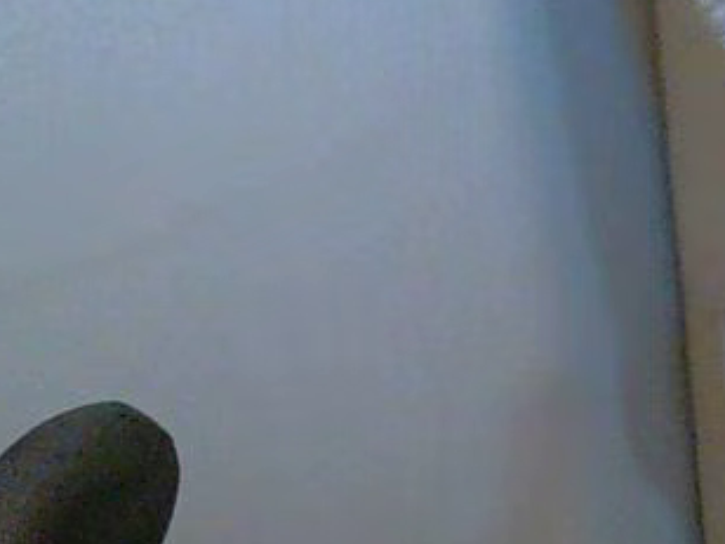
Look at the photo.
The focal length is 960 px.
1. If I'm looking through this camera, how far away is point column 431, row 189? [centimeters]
About 69.8 cm.
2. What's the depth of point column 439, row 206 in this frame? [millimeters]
Roughly 705 mm.
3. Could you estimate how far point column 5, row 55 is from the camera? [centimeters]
It's roughly 58.8 cm from the lens.
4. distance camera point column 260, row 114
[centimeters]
Depth: 64.4 cm.
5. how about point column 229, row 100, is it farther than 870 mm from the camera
no
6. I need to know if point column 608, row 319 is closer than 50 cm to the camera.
no
